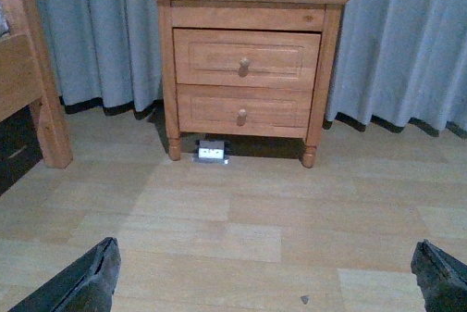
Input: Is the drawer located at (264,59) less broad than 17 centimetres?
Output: yes
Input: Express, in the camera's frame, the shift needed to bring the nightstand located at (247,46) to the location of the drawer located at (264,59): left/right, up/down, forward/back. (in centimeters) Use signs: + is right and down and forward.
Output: [4.2, 2.9, 1.0]
